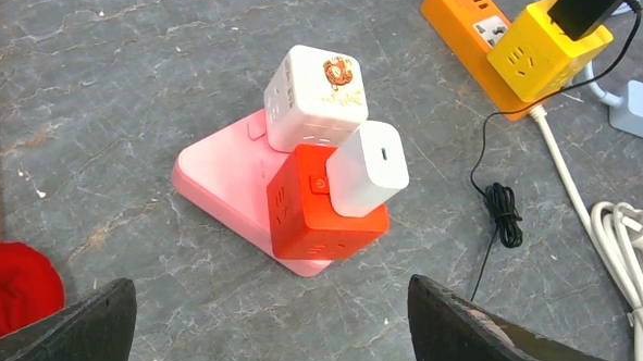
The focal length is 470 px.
**Question:** Shove the black power adapter away from the white charger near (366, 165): does it go right or left in this picture?
**Answer:** Right.

**Question:** If the photo is rotated 180 degrees, on which side of the white charger does the black power adapter appear, left or right?
**Answer:** Left.

